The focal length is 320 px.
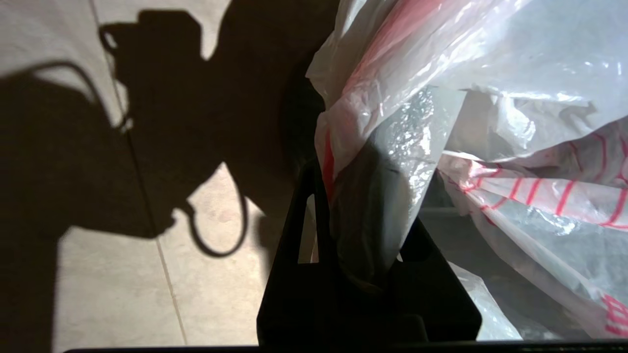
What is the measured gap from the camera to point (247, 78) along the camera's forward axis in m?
0.311

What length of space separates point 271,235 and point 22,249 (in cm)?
23.7

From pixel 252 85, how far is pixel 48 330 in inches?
13.04

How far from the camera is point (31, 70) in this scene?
10.43 inches

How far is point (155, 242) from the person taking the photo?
1.093 ft

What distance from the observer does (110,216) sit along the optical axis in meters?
0.314

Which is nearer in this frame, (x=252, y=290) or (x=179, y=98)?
(x=179, y=98)

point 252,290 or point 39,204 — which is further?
point 252,290

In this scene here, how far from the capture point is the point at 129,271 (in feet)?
1.097

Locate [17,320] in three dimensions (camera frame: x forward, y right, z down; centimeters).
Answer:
(31.9, -29.5, 14.2)

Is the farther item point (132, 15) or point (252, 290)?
point (252, 290)

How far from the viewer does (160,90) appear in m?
0.294

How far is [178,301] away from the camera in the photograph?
0.359 meters

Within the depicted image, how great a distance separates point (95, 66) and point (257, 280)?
10.73 inches

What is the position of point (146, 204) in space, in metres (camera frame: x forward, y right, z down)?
(0.319, -0.166, 0.025)

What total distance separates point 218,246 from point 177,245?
0.042 m

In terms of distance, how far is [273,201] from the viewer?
0.356 m

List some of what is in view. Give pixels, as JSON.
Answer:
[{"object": "new bag", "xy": [491, 73]}]
